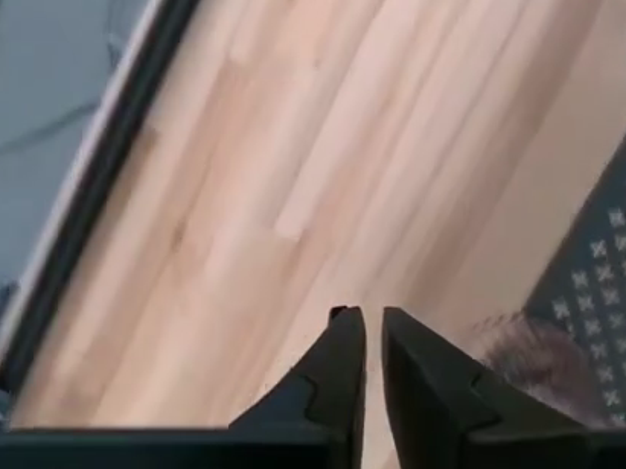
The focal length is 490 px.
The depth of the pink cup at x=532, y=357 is 8.9 inches.
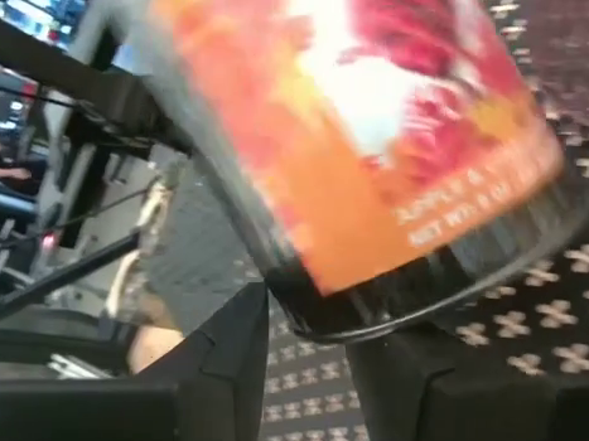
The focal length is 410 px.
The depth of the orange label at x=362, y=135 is 2.8 inches.
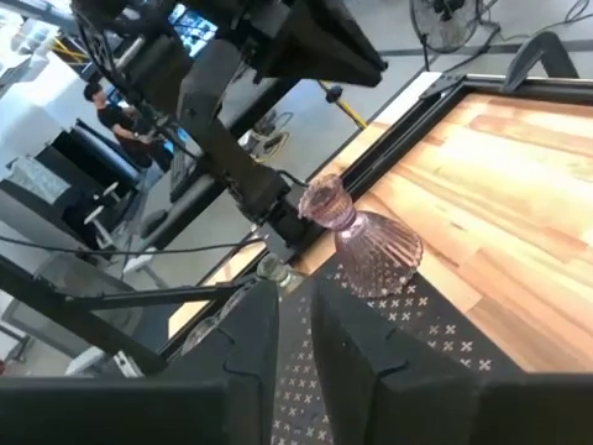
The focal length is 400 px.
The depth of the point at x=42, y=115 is 178.5 inches.
